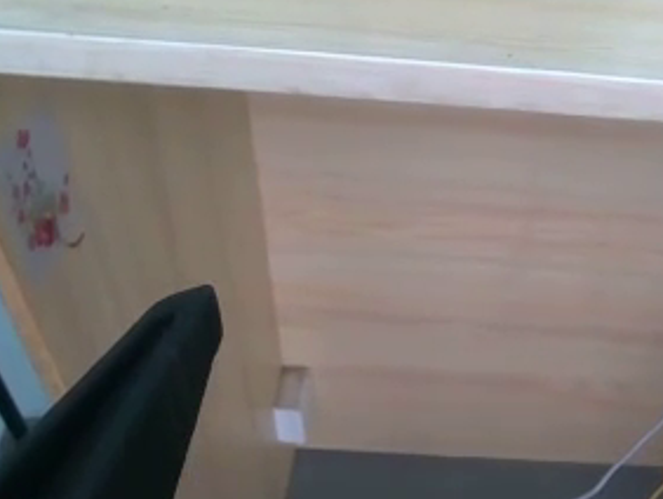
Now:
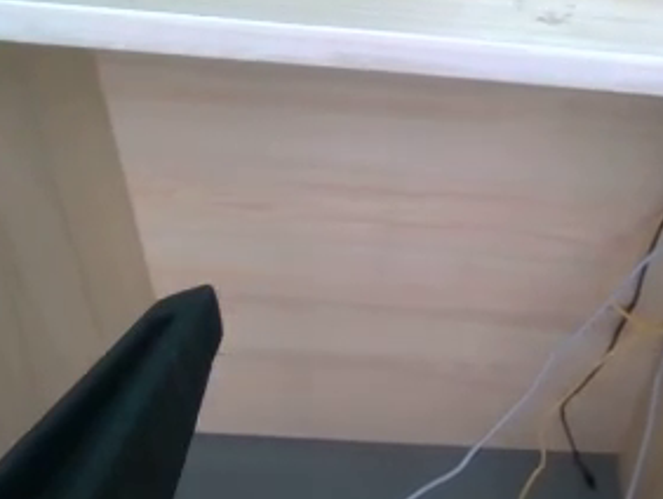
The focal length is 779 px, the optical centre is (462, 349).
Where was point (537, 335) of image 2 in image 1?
[662, 353]
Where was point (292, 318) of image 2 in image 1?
[415, 337]
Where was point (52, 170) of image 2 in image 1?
[218, 197]
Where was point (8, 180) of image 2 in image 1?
[189, 210]
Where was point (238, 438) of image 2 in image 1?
[346, 455]
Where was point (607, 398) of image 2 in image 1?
out of view
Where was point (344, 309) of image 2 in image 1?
[469, 328]
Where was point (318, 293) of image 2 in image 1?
[445, 311]
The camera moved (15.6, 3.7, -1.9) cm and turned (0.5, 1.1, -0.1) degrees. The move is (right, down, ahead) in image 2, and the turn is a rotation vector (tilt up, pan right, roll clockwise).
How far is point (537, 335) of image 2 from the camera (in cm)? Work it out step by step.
Same point in image 1: (662, 353)
Lens distortion: small
Corrected for the turn = (662, 353) rotated by (-0.5, -1.1, 0.1) degrees = (646, 360)
Shift in x = 646 − 537 = 109 px
Pixels from centre = 646 − 462 = 184 px
Depth = (focal length × move right − pixels from centre × move ahead) ÷ shift = (779 × 15.6 − 184 × (-1.9)) ÷ 109 = (12152.4 − (-349.6)) ÷ 109 = 12502 ÷ 109 = 114.7 cm
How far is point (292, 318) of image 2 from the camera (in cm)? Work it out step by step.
Same point in image 1: (415, 337)
Lens distortion: small
Corrected for the turn = (415, 337) rotated by (-0.5, -1.1, 0.1) degrees = (400, 344)
Shift in x = 400 − 292 = 108 px
Pixels from centre = 400 − 462 = -62 px
Depth = (focal length × move right − pixels from centre × move ahead) ÷ shift = (779 × 15.6 − (-62) × (-1.9)) ÷ 108 = (12152.4 − 117.8) ÷ 108 = 12034.6 ÷ 108 = 111.4 cm
